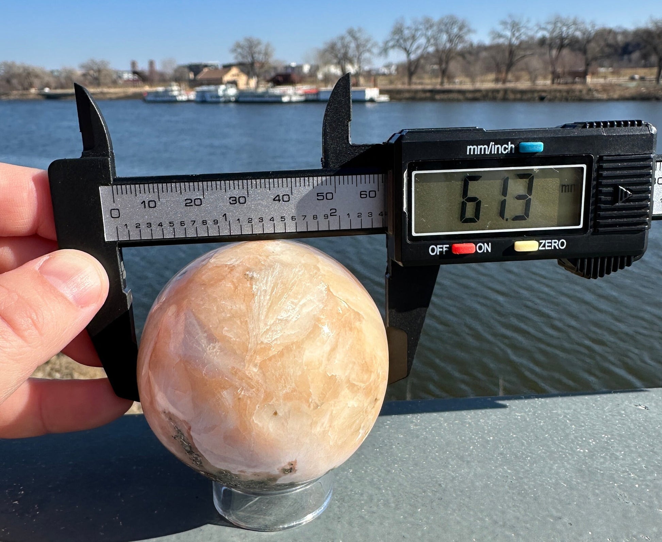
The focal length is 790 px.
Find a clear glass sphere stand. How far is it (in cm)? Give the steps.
Position in the image: (274, 504)
Opposite edges: (217, 509), (330, 499)
Span in pixels = √((330 − 217)² + (509 − 499)²) = 113 px
Real span ≈ 2.8 cm
Distance from the camera = focal length × real span ÷ span in pixels = 790 × 2.8 ÷ 113 = 19.6 cm
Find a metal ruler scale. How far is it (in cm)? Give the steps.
Position in the image: (244, 206)
Opposite edges: (102, 212), (384, 202)
Span in pixels = √((384 − 102)² + (212 − 202)²) = 282 px
Real span ≈ 7.0 cm
Distance from the camera = focal length × real span ÷ span in pixels = 790 × 7.0 ÷ 282 = 19.6 cm
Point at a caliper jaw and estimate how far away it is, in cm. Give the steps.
Position in the image: (93, 241)
Opposite edges: (75, 87), (125, 397)
Span in pixels = √((125 − 75)² + (397 − 87)²) = 314 px
Real span ≈ 7.6 cm
Distance from the camera = focal length × real span ÷ span in pixels = 790 × 7.6 ÷ 314 = 19.1 cm
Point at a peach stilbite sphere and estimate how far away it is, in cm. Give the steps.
Position in the image: (263, 364)
Opposite edges: (155, 433), (370, 296)
Span in pixels = √((370 − 155)² + (433 − 296)²) = 255 px
Real span ≈ 5.7 cm
Distance from the camera = focal length × real span ÷ span in pixels = 790 × 5.7 ÷ 255 = 17.7 cm
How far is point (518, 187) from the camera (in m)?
0.20
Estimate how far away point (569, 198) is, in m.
0.20
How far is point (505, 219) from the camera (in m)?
0.20
